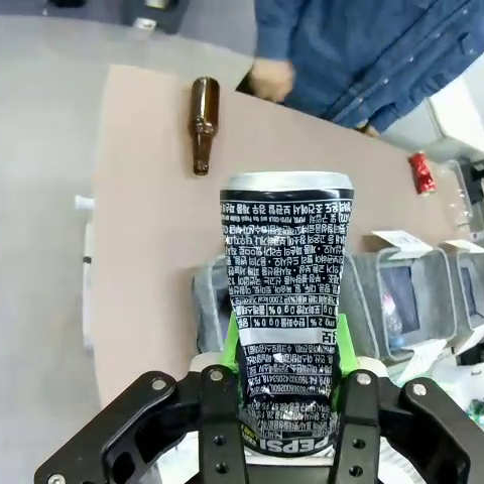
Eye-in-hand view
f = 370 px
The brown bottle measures 49 millimetres across.
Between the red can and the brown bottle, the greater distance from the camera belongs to the red can.
